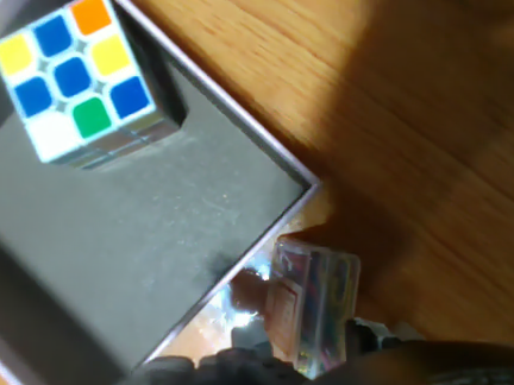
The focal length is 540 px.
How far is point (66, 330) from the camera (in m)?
0.275
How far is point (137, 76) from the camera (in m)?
0.222
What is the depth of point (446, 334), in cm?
26.6
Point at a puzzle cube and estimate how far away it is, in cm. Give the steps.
Position in the image: (86, 94)
Opposite edges: (21, 118), (142, 57)
Apparent span = √((142 − 21)² + (118 − 57)²) = 136 px
Physical span ≈ 5.7 cm
Depth = focal length × physical span ÷ apparent span = 540 × 5.7 ÷ 136 = 22.6 cm
